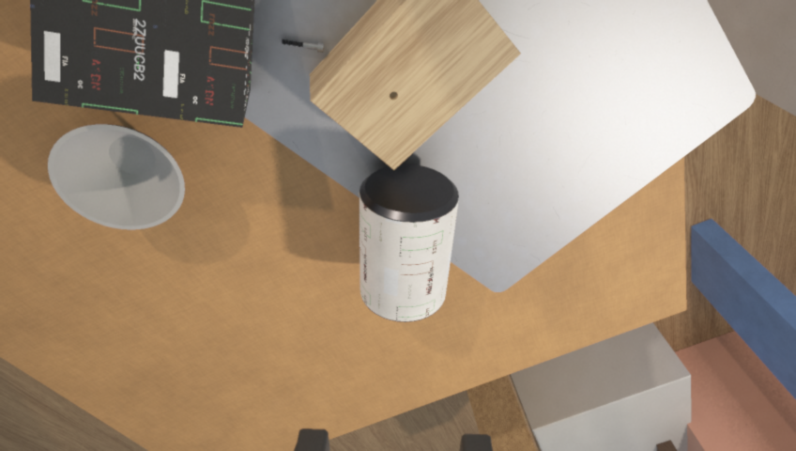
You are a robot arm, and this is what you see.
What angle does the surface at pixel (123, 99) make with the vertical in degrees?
67 deg.
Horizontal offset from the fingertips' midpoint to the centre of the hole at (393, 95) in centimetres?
3.9 centimeters.
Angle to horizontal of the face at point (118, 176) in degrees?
51 deg.
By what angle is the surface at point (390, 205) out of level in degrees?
89 deg.
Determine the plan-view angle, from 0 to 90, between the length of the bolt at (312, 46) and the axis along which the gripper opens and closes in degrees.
10 deg.
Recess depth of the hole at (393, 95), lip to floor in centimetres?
0.5 centimeters.
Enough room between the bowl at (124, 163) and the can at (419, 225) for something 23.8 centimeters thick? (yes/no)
No.
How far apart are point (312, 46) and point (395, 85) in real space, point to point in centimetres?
6.5 centimeters.
